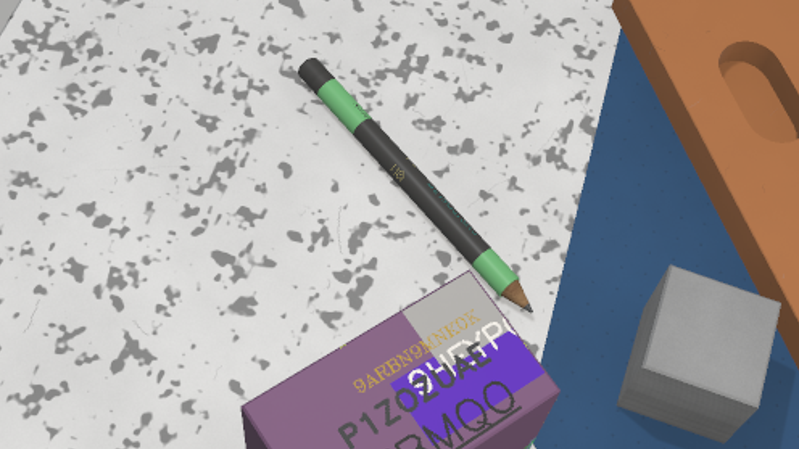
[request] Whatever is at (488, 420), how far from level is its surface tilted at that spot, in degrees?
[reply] 0°
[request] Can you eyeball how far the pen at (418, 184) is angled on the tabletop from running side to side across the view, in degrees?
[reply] 51°
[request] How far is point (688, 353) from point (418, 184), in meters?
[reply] 0.13 m
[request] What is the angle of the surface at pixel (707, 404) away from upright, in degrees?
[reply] 0°
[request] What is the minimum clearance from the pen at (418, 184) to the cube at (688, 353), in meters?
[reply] 0.04 m
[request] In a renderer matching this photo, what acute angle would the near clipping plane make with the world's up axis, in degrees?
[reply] 63°
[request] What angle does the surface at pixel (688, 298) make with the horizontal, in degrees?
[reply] 0°
